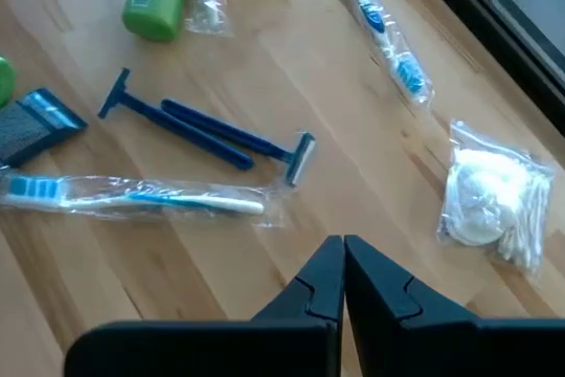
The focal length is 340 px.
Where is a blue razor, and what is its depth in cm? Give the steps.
Position in the image: (121, 97)
Edges: (111, 92), (251, 167)
Apparent size = sqrt((251 - 111)^2 + (167 - 92)^2) = 159 px
Real size: about 11.3 cm
Depth = focal length * real size / apparent size = 340 * 11.3 / 159 = 24.2 cm
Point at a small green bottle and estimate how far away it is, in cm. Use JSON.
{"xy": [152, 16], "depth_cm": 24.9}
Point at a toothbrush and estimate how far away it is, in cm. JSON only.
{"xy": [35, 193], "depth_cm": 20.9}
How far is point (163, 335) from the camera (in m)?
0.034
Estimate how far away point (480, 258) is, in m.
0.254
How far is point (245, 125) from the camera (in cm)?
25.8
